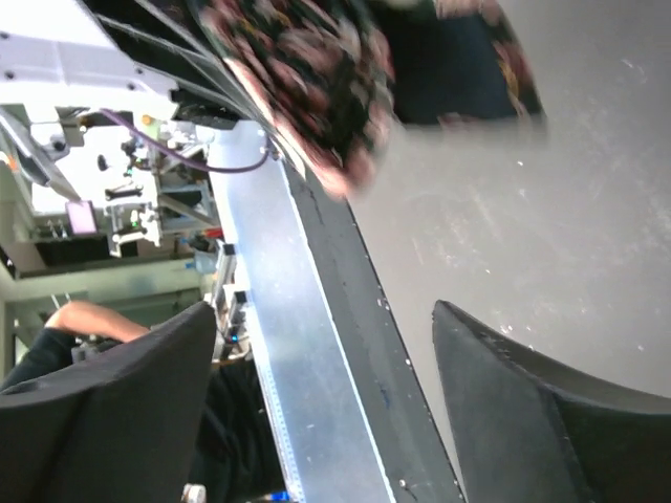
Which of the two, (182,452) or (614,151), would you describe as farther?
(614,151)

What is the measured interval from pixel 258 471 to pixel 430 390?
34.75 inches

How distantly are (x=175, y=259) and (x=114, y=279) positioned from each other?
2.408 feet

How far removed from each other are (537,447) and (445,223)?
0.24 m

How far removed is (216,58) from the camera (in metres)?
0.13

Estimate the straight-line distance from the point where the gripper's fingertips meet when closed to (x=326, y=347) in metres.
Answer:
0.40

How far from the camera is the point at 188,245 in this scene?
5078 mm

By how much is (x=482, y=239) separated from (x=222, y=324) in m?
0.88

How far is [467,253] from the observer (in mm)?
287

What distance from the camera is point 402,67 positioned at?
0.14m

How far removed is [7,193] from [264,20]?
537.0 centimetres

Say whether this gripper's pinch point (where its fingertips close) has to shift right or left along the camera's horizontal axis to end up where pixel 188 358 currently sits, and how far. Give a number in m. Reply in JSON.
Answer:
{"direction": "left", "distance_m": 0.039}

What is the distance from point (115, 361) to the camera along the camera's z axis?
90 mm

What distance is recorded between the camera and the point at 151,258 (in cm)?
502.1

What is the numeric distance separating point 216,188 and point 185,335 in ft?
3.29

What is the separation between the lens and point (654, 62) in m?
0.17

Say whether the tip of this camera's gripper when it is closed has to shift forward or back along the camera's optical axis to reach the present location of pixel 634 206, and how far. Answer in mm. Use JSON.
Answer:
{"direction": "forward", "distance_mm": 37}

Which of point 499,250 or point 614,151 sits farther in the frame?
point 499,250

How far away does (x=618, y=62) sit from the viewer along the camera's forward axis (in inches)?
7.24

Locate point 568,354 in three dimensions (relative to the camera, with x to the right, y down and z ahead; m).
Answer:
(0.129, 0.055, 0.226)

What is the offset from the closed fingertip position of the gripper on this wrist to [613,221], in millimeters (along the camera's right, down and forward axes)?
(137, -36, 46)

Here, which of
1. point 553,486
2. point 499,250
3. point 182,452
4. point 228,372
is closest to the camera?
point 553,486

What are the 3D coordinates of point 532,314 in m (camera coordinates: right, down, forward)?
(0.118, 0.036, 0.244)

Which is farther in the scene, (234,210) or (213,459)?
(213,459)

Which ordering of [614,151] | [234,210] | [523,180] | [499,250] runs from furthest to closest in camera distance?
[234,210], [499,250], [523,180], [614,151]

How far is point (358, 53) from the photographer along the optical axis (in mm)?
127

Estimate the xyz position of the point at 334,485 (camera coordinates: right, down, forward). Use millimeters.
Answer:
(-1, 320, 566)
